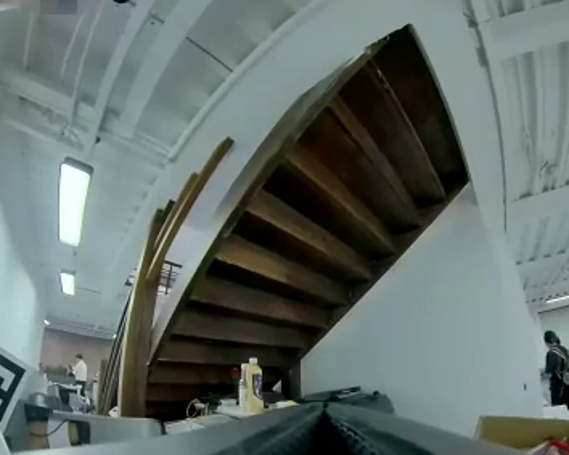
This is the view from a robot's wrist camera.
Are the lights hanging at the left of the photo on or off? They are on
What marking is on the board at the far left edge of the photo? A black and white blocky pattern
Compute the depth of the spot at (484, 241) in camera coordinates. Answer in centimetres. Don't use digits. One hundred forty centimetres.
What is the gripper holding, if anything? Nothing that can be seen
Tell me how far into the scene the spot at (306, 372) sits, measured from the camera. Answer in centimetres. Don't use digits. One hundred ninety-one centimetres.
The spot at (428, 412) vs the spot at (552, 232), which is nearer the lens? The spot at (428, 412).
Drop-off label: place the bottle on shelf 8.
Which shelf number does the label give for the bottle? The label says the bottle goes on shelf 8.
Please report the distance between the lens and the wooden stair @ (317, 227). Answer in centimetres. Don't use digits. One hundred forty-six centimetres.
